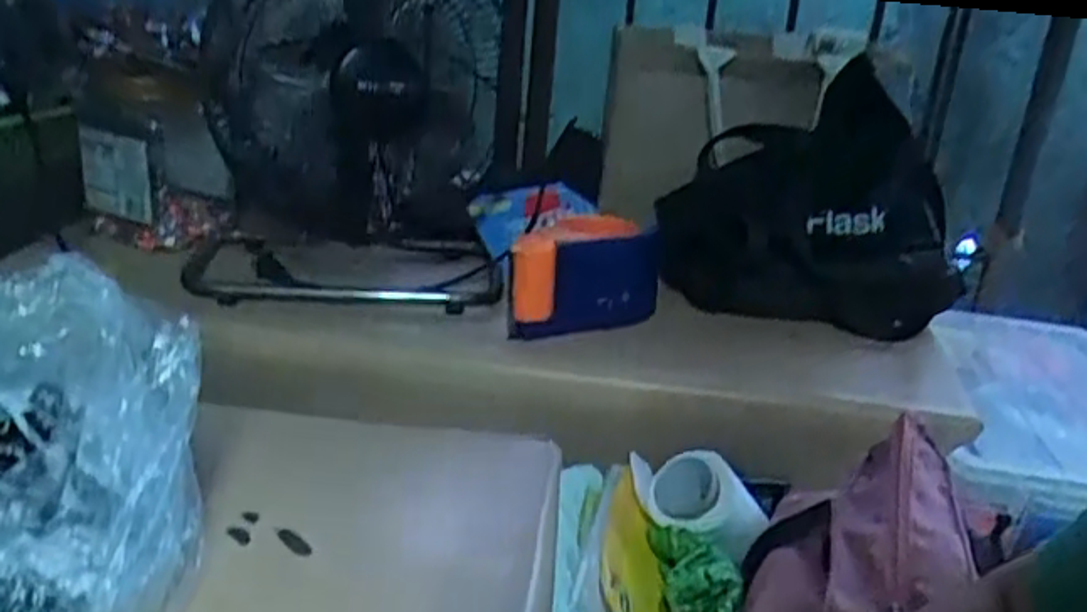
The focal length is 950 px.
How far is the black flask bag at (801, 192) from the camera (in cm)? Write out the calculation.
Opposite edges: (667, 286), (920, 141)
Real size ≈ 27.8 cm
Apparent size = √((920 − 667)² + (286 − 141)²) = 292 px
Distance = focal length × real size / apparent size = 950 × 27.8 / 292 = 90.4 cm
